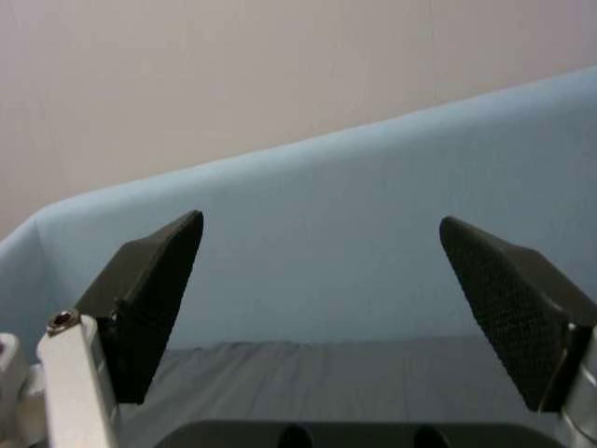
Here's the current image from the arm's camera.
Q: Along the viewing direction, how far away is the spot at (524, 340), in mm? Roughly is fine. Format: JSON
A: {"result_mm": 87}
